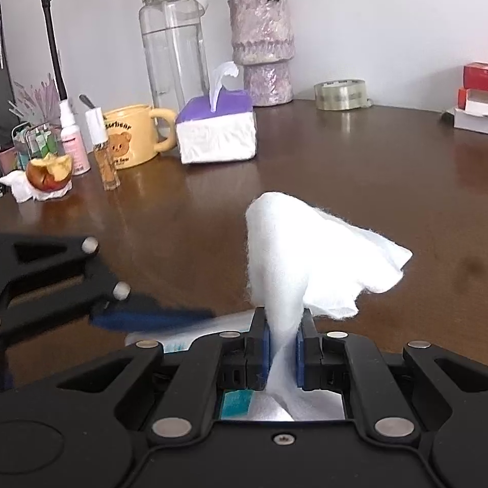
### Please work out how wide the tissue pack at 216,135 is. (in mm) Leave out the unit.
103

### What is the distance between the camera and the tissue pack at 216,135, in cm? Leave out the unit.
47.5

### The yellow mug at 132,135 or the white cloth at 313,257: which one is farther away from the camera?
yellow mug

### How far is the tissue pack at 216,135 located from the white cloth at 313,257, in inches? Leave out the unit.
14.5

